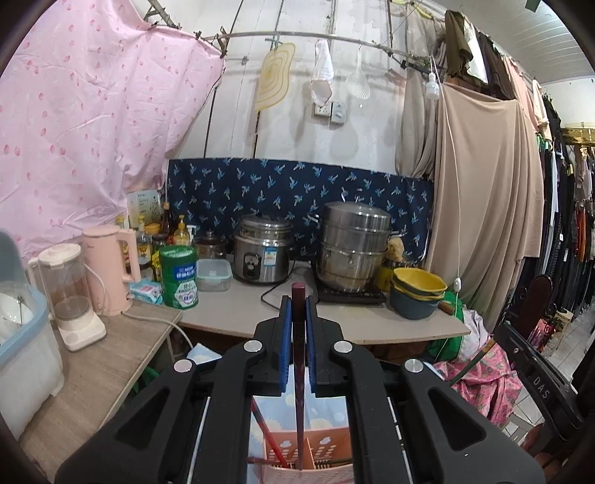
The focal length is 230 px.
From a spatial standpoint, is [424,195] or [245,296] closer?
[245,296]

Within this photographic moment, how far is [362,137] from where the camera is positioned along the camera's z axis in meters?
1.154

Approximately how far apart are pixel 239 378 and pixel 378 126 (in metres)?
1.378

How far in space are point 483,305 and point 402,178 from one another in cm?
91.4

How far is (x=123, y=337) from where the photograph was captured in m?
0.416

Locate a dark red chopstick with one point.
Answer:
(298, 372)

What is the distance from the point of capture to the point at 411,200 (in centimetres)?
107.4

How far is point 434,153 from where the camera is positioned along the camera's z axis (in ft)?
3.326

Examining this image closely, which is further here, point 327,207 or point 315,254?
point 315,254

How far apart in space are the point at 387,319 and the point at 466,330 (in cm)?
36.0

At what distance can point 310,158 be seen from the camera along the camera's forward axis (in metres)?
1.170

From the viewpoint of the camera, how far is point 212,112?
1075 millimetres

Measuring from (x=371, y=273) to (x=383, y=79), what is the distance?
115.3 cm

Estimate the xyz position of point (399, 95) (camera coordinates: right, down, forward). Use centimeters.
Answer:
(61.9, -89.3, 109.2)

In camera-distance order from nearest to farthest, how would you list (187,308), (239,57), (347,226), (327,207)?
(187,308) → (347,226) → (327,207) → (239,57)

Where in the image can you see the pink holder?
(327, 452)

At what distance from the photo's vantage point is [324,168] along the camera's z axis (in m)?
1.073

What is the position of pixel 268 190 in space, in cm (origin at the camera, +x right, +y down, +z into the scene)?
(-14.3, -24.8, 109.3)

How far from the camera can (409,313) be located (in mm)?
762

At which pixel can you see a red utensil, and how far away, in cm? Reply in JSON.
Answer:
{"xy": [269, 436], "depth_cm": 20.7}
